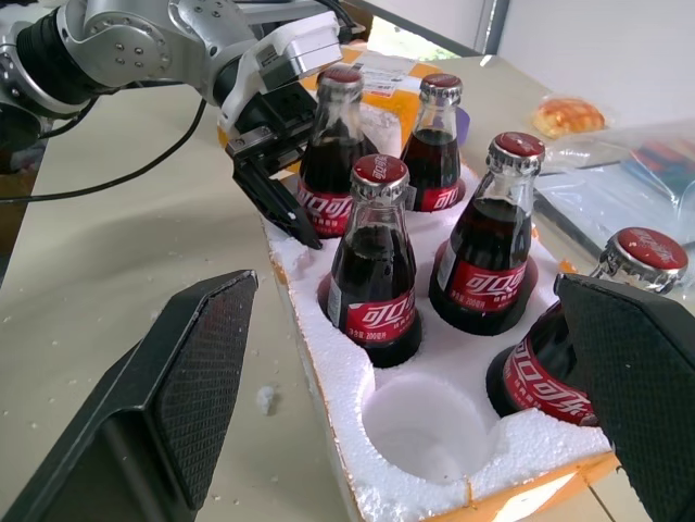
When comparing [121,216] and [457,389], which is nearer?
[457,389]

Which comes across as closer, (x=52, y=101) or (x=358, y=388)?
(x=358, y=388)

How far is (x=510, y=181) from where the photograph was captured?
0.227m

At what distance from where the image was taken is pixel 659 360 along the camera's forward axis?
0.067 m

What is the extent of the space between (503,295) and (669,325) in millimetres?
196

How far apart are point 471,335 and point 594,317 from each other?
0.188 metres

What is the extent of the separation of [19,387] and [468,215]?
1.140 ft

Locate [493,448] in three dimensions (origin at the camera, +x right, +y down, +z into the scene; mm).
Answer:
(68, 85, 193)

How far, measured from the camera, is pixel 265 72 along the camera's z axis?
266mm

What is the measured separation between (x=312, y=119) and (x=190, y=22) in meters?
0.106

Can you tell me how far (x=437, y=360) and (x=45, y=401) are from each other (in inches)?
11.18

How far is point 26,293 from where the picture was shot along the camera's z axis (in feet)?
1.276

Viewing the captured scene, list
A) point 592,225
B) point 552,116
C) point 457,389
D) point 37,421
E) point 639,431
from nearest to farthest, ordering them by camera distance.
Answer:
point 639,431 → point 457,389 → point 37,421 → point 592,225 → point 552,116

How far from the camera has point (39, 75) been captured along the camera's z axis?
0.999 ft

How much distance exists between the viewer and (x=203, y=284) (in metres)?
0.084

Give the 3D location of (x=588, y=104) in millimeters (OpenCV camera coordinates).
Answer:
(377, -239, 653)

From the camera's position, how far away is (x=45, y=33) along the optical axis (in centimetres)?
29.3

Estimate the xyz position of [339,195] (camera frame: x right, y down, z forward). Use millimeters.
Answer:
(-2, -44, 290)

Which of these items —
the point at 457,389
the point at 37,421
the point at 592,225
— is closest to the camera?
the point at 457,389

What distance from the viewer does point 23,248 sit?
0.435m

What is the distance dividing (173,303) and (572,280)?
85 mm

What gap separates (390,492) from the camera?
0.175 metres

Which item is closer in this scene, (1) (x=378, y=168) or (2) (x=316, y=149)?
(1) (x=378, y=168)
